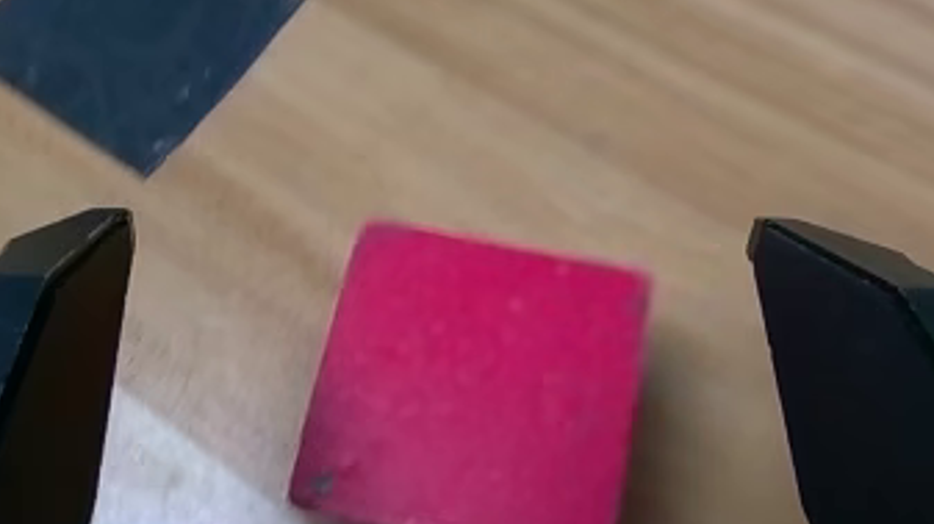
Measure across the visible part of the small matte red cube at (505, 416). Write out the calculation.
Physical span: about 4.0 cm
Edge pixels: (316, 378), (629, 441)
Apparent span = sqrt((629 - 316)^2 + (441 - 378)^2) = 319 px
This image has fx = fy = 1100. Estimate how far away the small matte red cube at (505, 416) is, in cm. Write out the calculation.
Depth = focal length * physical span / apparent span = 1100 * 4.0 / 319 = 13.8 cm
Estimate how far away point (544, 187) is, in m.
0.191
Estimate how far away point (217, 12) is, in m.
0.219
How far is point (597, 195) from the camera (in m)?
0.189
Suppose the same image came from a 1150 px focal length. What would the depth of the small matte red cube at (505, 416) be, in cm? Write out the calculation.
Depth = focal length * physical span / apparent span = 1150 * 4.0 / 319 = 14.4 cm
